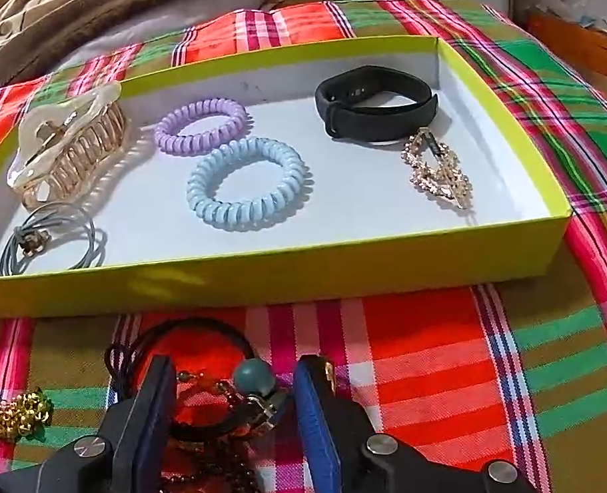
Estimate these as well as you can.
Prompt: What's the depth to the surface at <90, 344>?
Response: Looks like 14.1 centimeters.

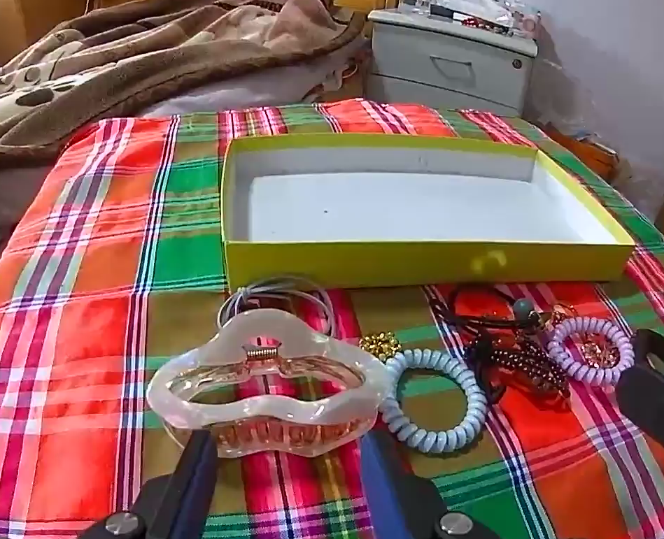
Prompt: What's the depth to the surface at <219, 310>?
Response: Looks like 21.9 centimeters.

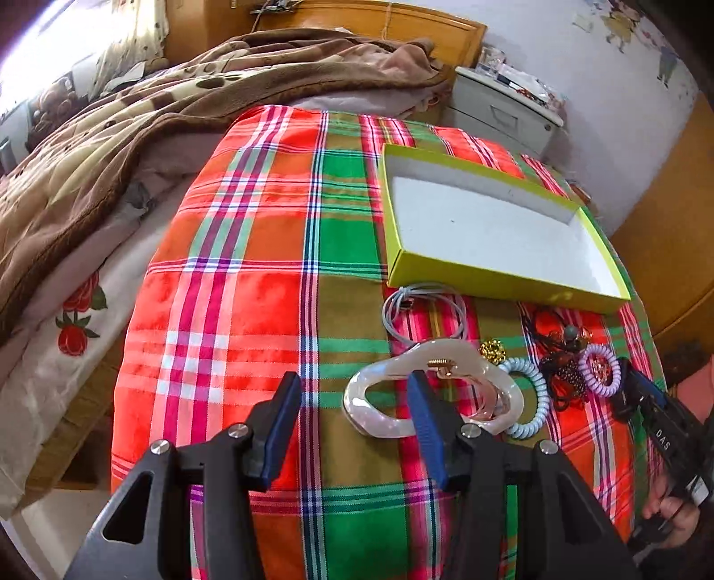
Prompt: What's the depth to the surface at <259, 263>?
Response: Looks like 17.4 centimeters.

